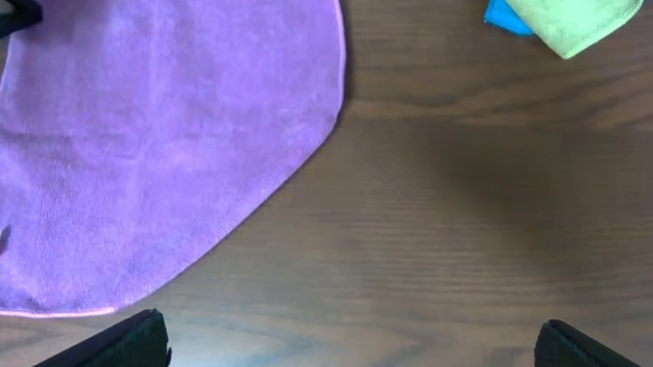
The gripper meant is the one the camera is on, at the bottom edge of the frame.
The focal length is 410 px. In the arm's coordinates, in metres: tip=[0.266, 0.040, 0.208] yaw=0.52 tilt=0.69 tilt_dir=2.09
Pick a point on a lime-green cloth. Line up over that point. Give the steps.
Lime-green cloth: at (574, 9)
Going straight down, the gripper lands at: (349, 323)
Error right in the picture ≈ 0.184 m
Error up in the picture ≈ 0.252 m
Picture right, in the arm's axes = (cos(yaw), sin(yaw)) = (cos(0.52), sin(0.52)) = (0.868, 0.497)
Picture up, in the arm's axes = (-sin(yaw), cos(yaw)) = (-0.497, 0.868)
Move = error right · picture right + error up · picture up = 0.184 · (0.868, 0.497) + 0.252 · (-0.497, 0.868) = (0.034, 0.310) m
Goal = tip + move = (0.266, 0.040) + (0.034, 0.310) = (0.300, 0.350) m
Distance to move = √(0.034² + 0.310²) = 0.312 m
Lined up before the move (within 0.02 m)? 0.312 ≥ 0.02, so no
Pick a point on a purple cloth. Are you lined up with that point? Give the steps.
Purple cloth: at (171, 95)
Going straight down, the gripper lands at: (349, 323)
Error right in the picture ≈ -0.154 m
Error up in the picture ≈ 0.185 m
Picture right, in the arm's axes = (cos(yaw), sin(yaw)) = (cos(0.52), sin(0.52)) = (0.868, 0.497)
Picture up, in the arm's axes = (-sin(yaw), cos(yaw)) = (-0.497, 0.868)
Move = error right · picture right + error up · picture up = -0.154 · (0.868, 0.497) + 0.185 · (-0.497, 0.868) = (-0.226, 0.084) m
Goal = tip + move = (0.266, 0.040) + (-0.226, 0.084) = (0.040, 0.124) m
Distance to move = √((-0.226)² + 0.084²) = 0.241 m
Lined up (within 0.02 m)? 0.241 ≥ 0.02, so no
